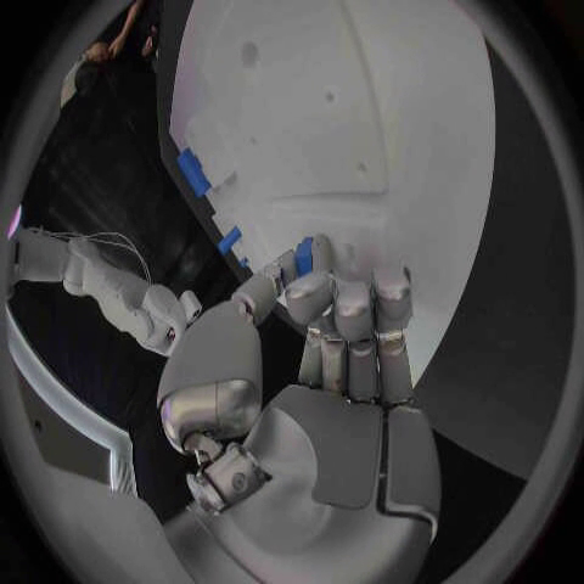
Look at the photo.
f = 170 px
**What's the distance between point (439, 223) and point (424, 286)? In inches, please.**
I'd say 1.6 inches.

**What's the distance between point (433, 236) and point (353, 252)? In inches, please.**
I'd say 2.1 inches.

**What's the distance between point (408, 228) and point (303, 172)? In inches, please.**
I'd say 2.7 inches.

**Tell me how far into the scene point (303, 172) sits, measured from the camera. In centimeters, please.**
9.5 centimeters from the camera.

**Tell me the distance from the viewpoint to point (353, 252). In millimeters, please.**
Approximately 111 millimeters.

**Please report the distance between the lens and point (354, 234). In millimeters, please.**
Approximately 100 millimeters.

